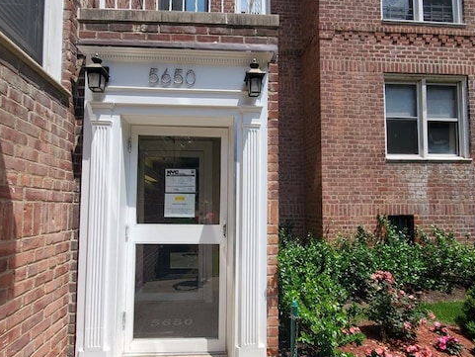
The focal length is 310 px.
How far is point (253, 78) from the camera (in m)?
2.758
